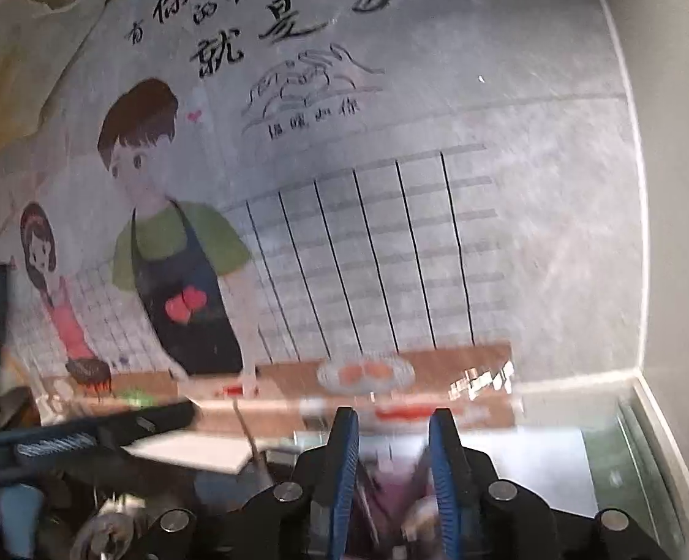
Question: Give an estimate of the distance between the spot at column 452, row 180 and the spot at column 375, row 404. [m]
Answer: 0.264 meters

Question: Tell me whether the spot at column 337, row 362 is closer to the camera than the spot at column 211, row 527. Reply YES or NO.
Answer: NO

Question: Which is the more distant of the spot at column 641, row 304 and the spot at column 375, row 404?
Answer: The spot at column 375, row 404

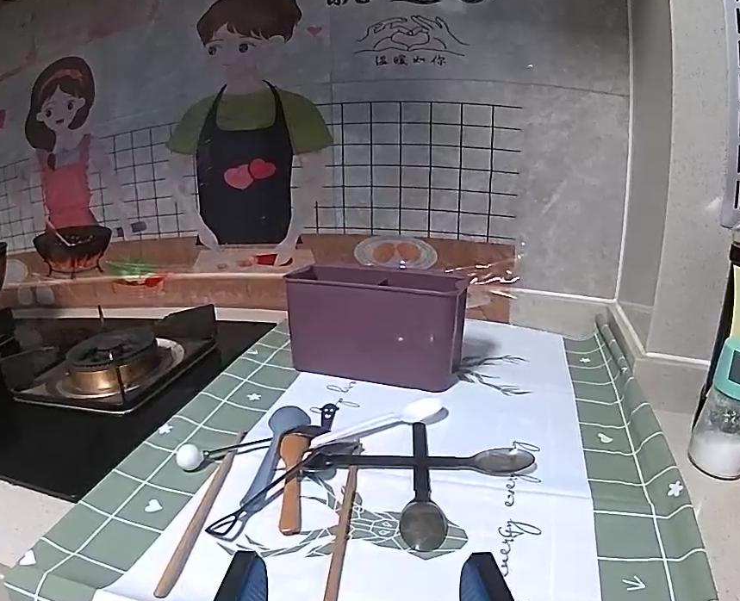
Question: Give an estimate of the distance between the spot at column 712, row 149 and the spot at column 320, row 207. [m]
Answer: 0.524 meters

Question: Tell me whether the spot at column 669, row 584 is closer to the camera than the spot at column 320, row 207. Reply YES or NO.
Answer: YES

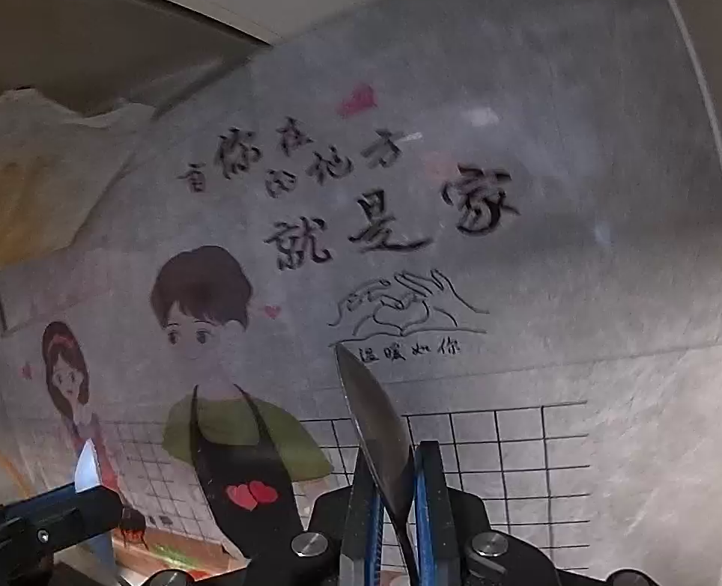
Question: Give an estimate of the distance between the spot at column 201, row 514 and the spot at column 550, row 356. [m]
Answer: 0.516 meters

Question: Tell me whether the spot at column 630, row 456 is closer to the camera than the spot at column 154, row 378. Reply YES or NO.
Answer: YES

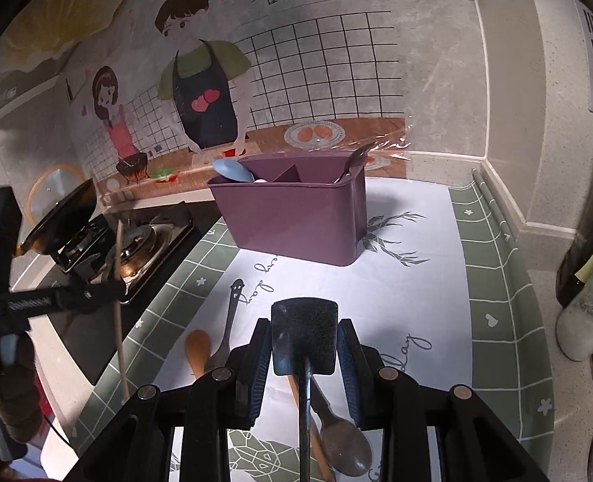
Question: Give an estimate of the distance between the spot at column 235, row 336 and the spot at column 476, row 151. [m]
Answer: 0.460 meters

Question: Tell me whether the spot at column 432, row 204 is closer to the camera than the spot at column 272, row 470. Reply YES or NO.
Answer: NO

